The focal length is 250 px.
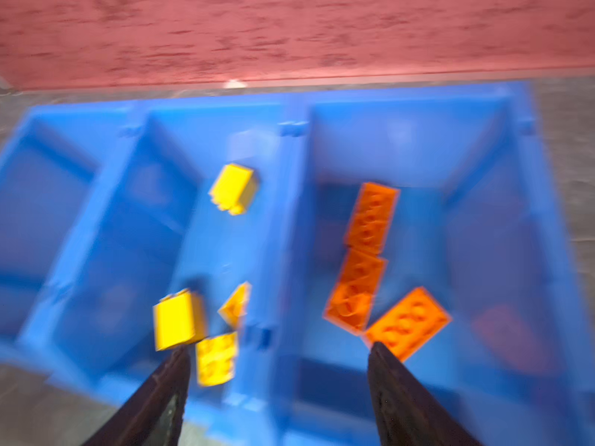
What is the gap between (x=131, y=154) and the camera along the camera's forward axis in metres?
0.211

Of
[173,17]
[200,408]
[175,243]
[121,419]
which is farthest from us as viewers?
[173,17]

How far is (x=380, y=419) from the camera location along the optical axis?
0.088 meters

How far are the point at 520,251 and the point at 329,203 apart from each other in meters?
0.162

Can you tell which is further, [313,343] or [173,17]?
[173,17]

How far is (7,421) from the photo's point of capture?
0.799 ft

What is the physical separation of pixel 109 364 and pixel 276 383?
17.1 centimetres

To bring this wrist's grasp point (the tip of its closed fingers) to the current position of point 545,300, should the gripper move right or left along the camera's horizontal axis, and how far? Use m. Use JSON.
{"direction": "right", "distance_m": 0.127}

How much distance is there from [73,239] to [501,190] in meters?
0.305

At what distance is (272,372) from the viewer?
0.134 metres

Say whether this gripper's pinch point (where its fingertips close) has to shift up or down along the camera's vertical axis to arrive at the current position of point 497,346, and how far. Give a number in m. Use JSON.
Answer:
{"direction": "down", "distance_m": 0.020}

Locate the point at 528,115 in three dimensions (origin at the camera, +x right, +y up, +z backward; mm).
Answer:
(141, 62, -166)

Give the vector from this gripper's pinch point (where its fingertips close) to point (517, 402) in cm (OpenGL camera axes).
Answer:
(12.2, -3.8, -4.7)

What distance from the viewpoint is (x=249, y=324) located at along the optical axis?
0.142 meters

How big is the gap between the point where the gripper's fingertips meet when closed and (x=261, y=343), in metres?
0.048

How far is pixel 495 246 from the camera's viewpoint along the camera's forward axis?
0.170 m

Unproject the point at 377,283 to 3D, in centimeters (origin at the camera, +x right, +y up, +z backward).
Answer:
(6.8, -4.8, -22.5)

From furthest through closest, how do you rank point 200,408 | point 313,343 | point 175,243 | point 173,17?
1. point 173,17
2. point 175,243
3. point 313,343
4. point 200,408

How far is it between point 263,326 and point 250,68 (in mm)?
377

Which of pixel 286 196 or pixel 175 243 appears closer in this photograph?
pixel 286 196

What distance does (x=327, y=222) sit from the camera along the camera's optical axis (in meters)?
0.274

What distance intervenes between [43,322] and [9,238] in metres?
0.163

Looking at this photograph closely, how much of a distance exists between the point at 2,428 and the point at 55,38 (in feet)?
1.710

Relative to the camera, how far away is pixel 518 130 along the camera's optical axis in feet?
0.534

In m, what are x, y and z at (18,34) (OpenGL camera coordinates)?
(-0.480, 0.304, -0.380)

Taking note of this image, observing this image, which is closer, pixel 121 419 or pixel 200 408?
pixel 121 419

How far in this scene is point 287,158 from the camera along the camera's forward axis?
180 mm
